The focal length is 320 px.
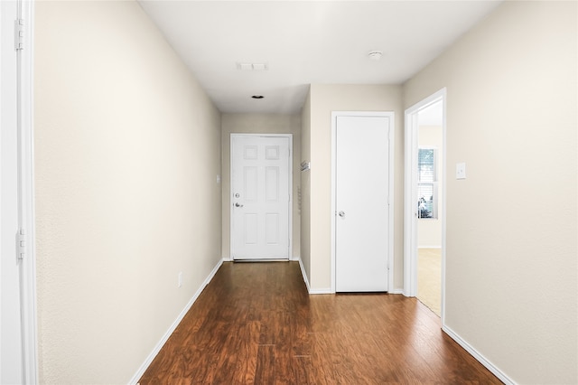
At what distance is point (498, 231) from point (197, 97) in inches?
122

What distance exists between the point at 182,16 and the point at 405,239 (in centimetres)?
309

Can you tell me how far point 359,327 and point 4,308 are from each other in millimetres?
2494

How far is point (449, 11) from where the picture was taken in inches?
85.4

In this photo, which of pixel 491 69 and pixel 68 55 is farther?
pixel 491 69

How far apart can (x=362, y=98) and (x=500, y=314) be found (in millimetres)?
2550

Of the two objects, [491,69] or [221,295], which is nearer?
[491,69]

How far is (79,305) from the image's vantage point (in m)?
1.44

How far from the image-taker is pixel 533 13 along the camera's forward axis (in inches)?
73.3

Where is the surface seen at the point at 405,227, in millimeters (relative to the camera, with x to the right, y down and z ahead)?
(1336, 397, 3709)

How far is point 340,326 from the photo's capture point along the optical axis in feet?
9.35

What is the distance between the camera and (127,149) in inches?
74.9

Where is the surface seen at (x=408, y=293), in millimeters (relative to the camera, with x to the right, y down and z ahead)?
(1357, 1142, 3682)

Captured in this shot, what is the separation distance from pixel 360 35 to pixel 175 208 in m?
2.08

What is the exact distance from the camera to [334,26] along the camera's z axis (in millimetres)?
2389

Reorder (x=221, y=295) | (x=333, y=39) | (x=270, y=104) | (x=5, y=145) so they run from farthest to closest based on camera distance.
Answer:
(x=270, y=104) > (x=221, y=295) > (x=333, y=39) > (x=5, y=145)

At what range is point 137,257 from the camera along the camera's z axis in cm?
204

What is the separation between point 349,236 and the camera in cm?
376

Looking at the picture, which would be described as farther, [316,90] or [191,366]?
[316,90]

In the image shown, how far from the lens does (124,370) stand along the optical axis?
1866 mm

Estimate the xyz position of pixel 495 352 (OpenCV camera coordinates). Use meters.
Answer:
(1.37, 1.06, 2.16)

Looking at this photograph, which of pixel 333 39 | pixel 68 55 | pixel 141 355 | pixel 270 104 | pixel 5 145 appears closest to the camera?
pixel 5 145

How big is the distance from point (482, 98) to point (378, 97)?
1.55 metres
